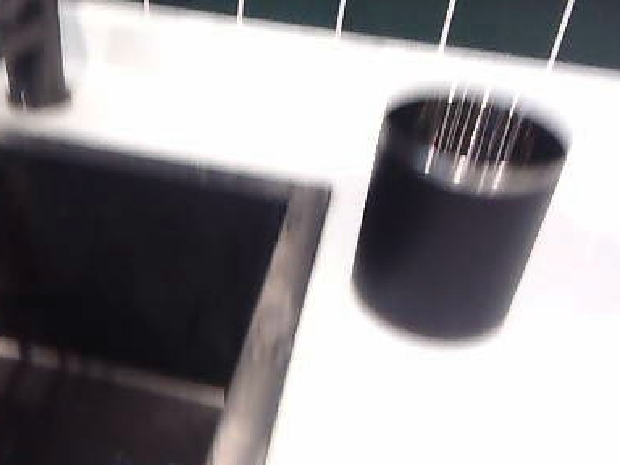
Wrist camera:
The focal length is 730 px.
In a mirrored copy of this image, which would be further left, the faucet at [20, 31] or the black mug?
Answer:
the black mug
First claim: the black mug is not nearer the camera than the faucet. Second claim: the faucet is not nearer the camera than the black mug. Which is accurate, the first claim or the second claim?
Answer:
the second claim
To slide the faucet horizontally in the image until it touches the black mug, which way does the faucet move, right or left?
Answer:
right
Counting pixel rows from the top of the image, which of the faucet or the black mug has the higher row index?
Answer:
the black mug
